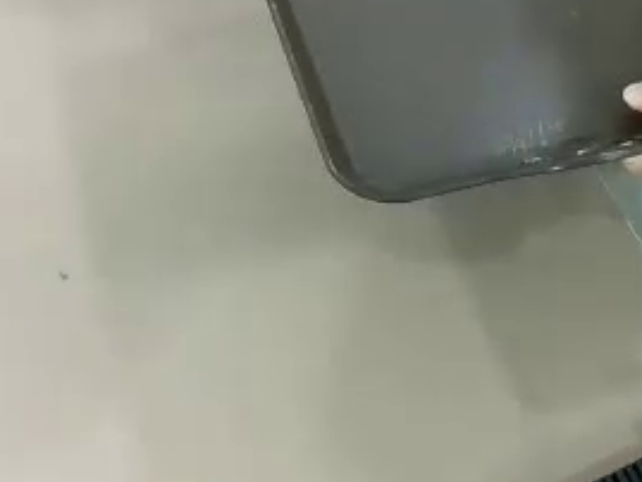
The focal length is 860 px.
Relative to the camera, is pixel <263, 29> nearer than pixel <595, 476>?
No.
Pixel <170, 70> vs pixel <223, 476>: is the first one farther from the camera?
Yes.
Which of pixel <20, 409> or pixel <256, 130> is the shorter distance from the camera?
Pixel <20, 409>.
